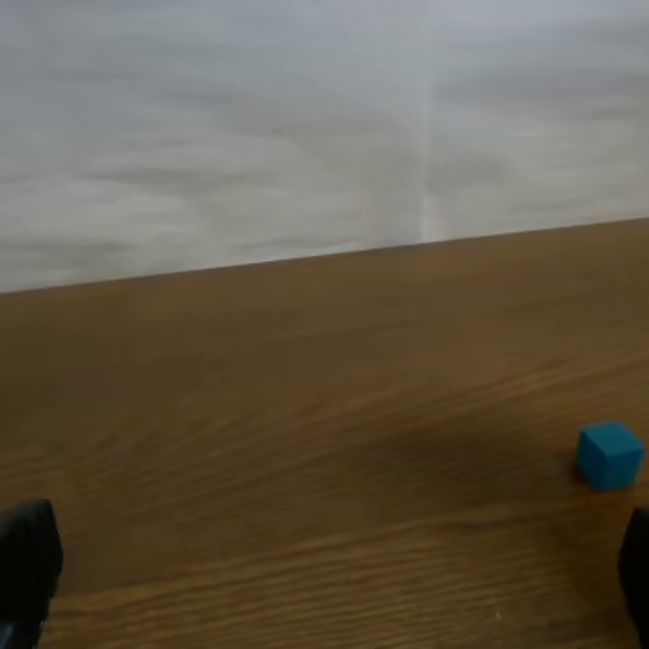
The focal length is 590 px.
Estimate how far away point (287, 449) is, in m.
0.380
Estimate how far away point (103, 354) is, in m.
0.487
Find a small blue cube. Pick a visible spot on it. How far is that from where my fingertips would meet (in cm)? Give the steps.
Where the fingertips would meet: at (334, 541), depth ≈ 9.6 cm
Small blue cube: at (612, 451), depth ≈ 33.1 cm
Forward = object depth - fingertip depth = 33.1 - 9.6 = 23.5 cm
Right of the fingertips ≈ 15.9 cm
Down from the fingertips ≈ 3.6 cm
Straight-line distance = √(forward² + right² + down²) = √(23.5² + 15.9² + 3.6²) = 28.6 cm
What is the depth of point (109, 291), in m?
0.591
